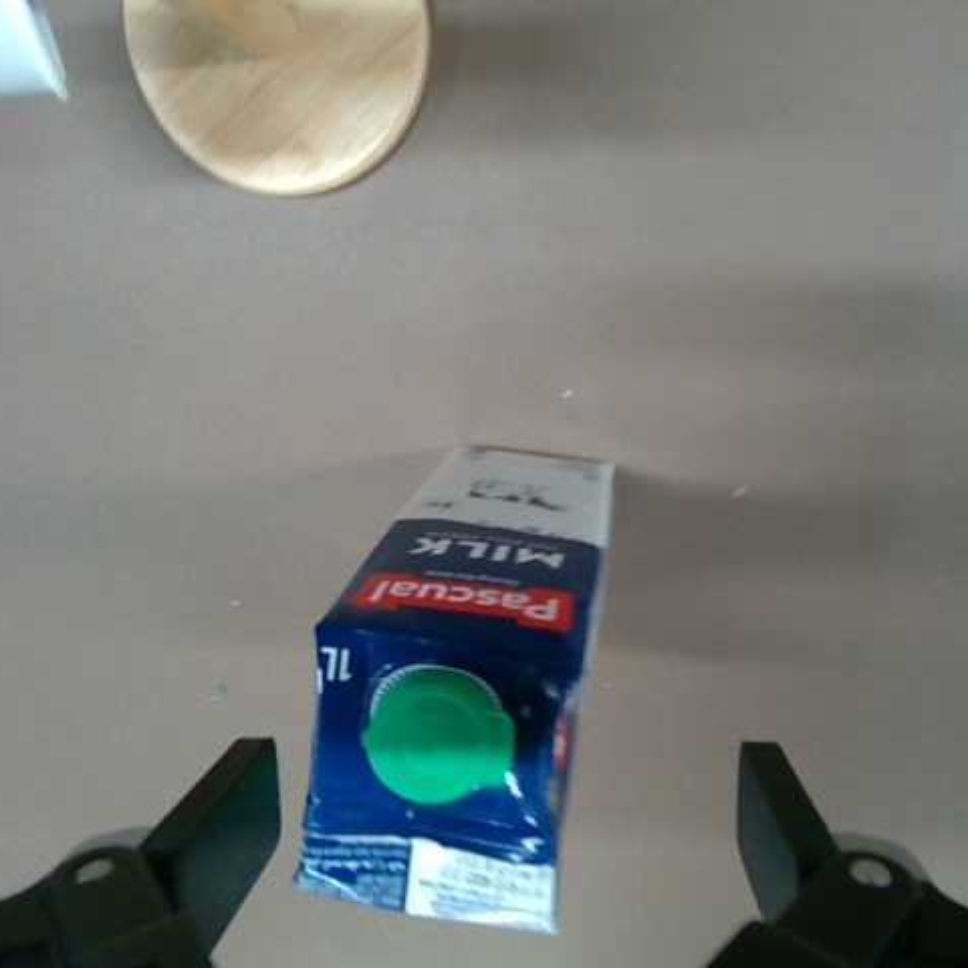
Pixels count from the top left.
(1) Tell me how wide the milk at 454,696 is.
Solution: 2.5 inches
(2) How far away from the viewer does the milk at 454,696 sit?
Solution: 7.2 inches
